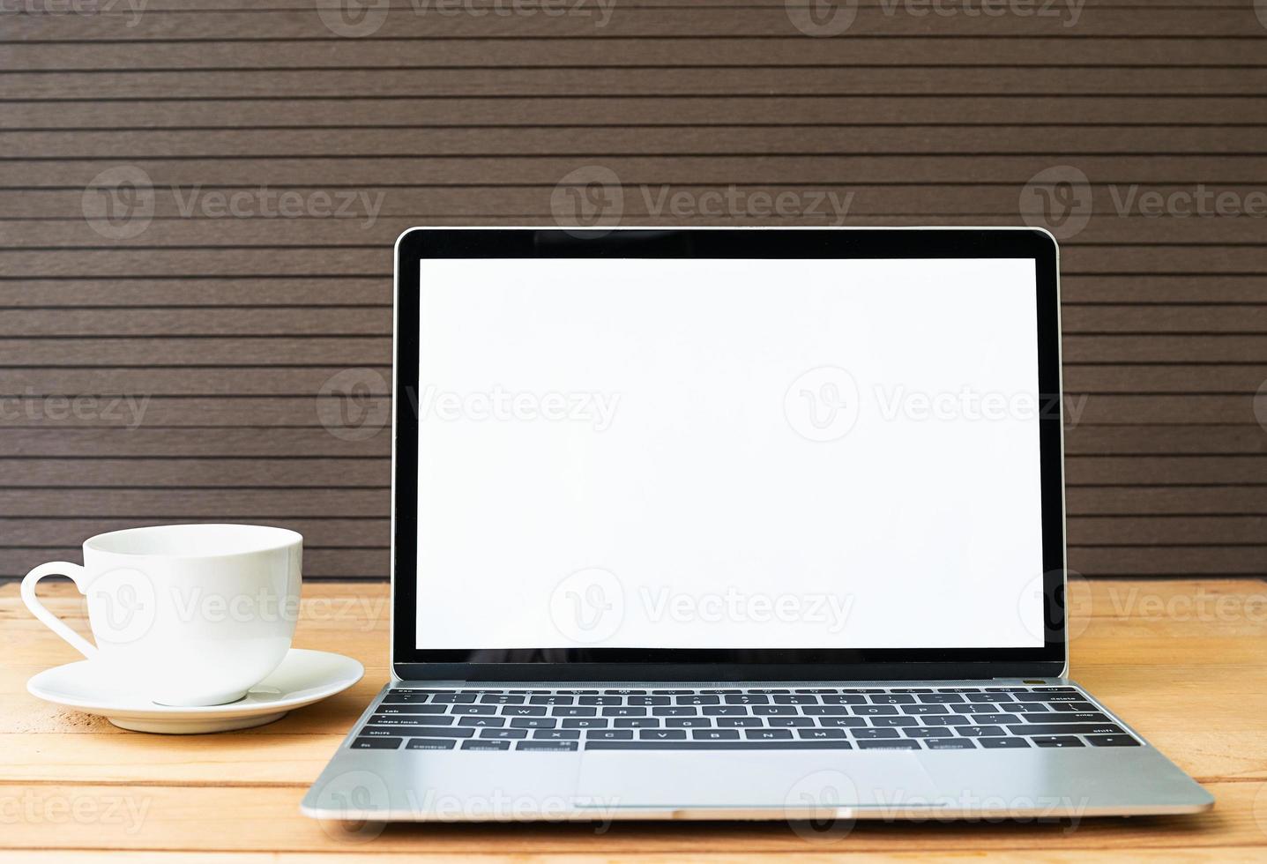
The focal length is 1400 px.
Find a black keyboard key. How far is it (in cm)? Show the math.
Position in the image: (719, 745)
Opposite edges: (585, 745), (852, 745)
Size in the image = 852 − 585 = 267 px
True size ≈ 9.5 cm
Depth = focal length × true size ÷ size in the image = 1400 × 9.5 ÷ 267 = 49.8 cm
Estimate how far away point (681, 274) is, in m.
0.60
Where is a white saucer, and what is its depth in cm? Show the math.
Position in the image: (222, 718)
Opposite edges: (32, 695), (359, 679)
Size in the image = √((359 − 32)² + (695 − 679)²) = 327 px
True size ≈ 13.0 cm
Depth = focal length × true size ÷ size in the image = 1400 × 13.0 ÷ 327 = 55.7 cm
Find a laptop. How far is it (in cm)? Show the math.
Position in the image: (733, 539)
Opposite edges: (397, 507), (1062, 570)
Size in the image = √((1062 − 397)² + (570 − 507)²) = 668 px
True size ≈ 28.3 cm
Depth = focal length × true size ÷ size in the image = 1400 × 28.3 ÷ 668 = 59.3 cm
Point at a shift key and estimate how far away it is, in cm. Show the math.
Position in the image: (1067, 728)
Opposite edges: (1008, 727), (1125, 730)
Size in the image = √((1125 − 1008)² + (730 − 727)²) = 117 px
True size ≈ 4.4 cm
Depth = focal length × true size ÷ size in the image = 1400 × 4.4 ÷ 117 = 52.6 cm
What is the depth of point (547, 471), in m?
0.60
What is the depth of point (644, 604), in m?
0.59
